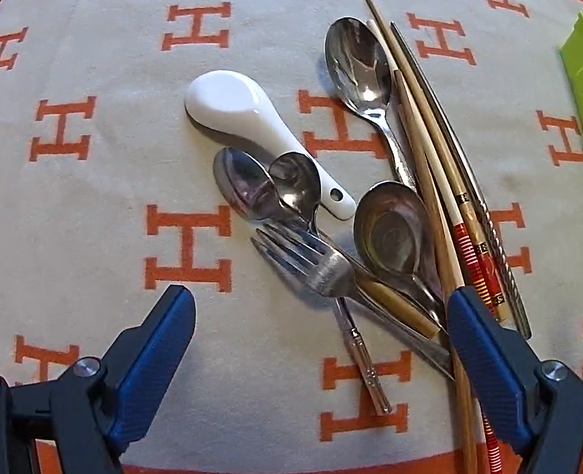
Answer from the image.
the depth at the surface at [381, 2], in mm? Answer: 237 millimetres.
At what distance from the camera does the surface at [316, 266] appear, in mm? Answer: 175 millimetres.
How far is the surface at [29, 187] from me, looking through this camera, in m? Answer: 0.192 metres.
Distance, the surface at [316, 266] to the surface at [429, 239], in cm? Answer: 6.0 centimetres.
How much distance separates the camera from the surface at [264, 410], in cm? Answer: 17.6 centimetres.
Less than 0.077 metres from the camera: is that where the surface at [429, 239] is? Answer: No.
